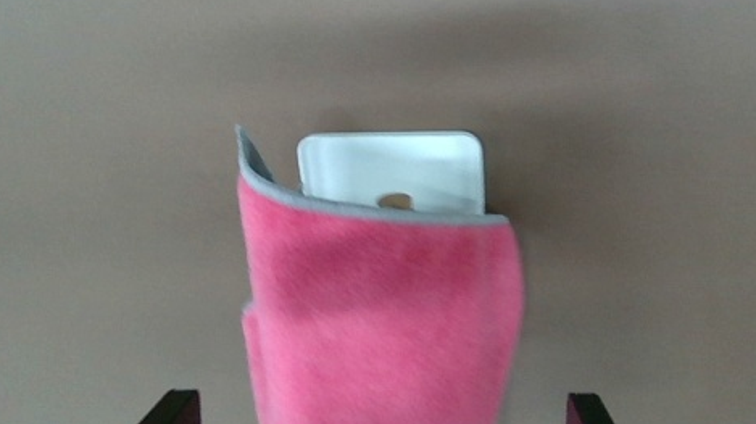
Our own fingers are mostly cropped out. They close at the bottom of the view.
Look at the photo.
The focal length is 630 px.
camera range to the pink fabric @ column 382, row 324: 249 millimeters
the pink fabric L-R distance from jaws: Left 7 millimeters
